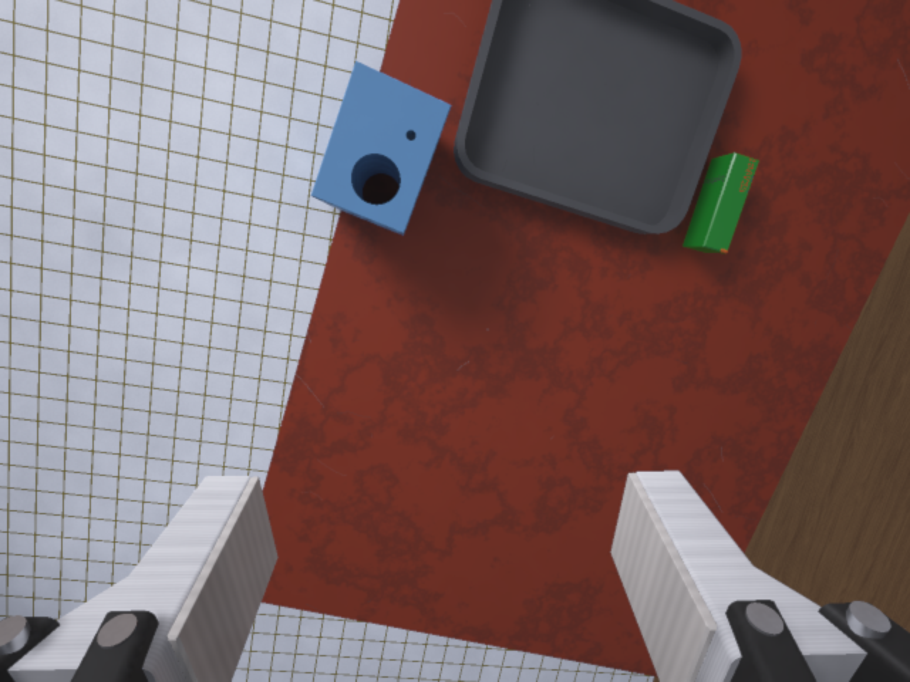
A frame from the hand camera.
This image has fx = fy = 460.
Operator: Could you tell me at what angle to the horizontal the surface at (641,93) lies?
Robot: ~0 deg.
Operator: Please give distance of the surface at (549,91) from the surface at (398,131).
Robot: ~0.11 m.
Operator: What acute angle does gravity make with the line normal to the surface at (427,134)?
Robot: ~0 deg.
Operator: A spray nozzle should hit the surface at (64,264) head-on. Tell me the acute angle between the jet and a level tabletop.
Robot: ~90 deg.
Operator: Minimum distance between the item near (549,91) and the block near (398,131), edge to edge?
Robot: ~0.01 m.
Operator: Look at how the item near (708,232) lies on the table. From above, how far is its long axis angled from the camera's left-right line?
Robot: ~76 deg.
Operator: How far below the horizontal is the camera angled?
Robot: ~76 deg.
